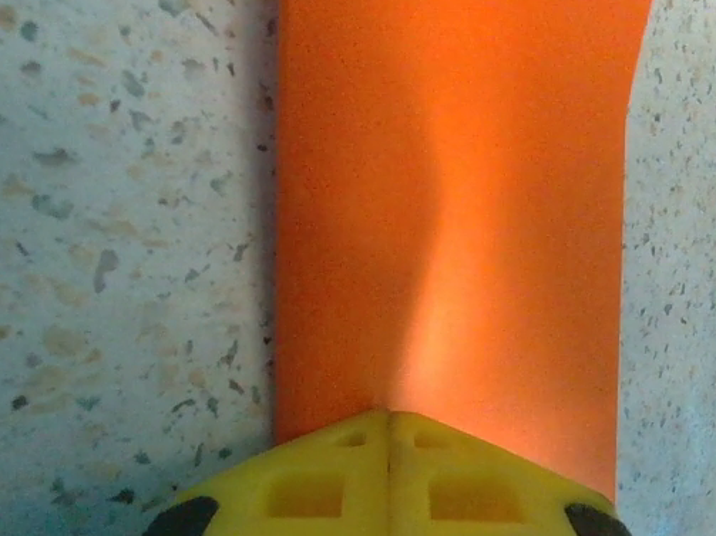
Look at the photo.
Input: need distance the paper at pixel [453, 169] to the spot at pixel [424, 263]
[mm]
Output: 18 mm.
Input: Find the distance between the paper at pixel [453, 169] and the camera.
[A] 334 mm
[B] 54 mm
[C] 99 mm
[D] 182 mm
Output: C
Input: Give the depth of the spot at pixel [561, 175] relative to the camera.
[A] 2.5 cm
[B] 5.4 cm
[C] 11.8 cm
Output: C
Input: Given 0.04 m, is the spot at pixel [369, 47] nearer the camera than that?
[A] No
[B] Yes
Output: A
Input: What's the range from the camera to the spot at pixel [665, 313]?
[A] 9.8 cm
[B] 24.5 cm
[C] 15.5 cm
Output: C
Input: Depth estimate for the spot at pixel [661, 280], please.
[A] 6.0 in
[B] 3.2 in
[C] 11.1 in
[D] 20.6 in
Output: A
